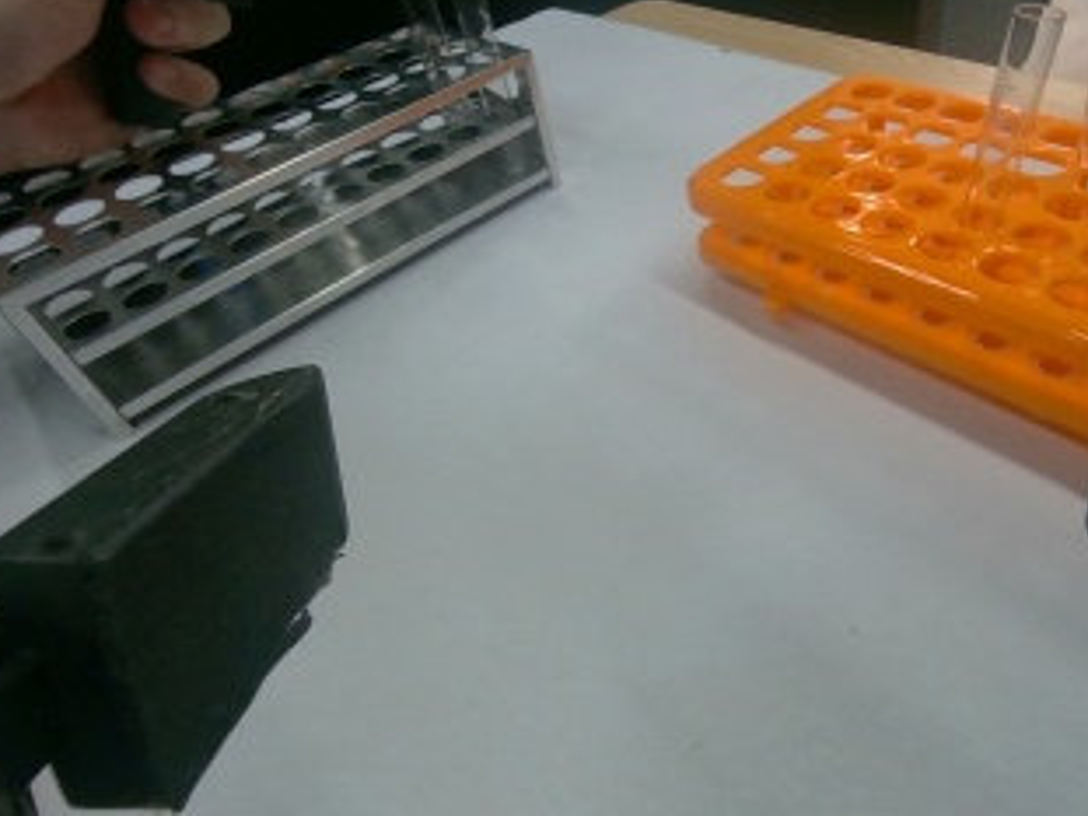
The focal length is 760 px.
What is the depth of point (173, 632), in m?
0.06
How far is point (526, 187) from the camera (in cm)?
40.6
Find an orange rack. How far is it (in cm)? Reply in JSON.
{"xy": [1044, 281], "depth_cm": 23.5}
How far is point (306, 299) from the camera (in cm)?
34.5
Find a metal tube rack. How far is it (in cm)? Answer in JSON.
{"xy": [190, 204], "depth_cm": 29.5}
